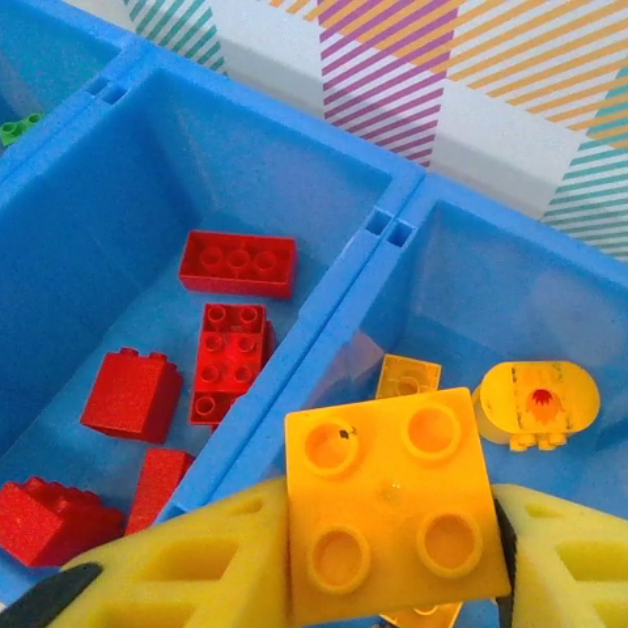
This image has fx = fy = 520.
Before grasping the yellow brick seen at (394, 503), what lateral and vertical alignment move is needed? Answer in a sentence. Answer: I'd say 0.001 m to the left and 0.010 m up.
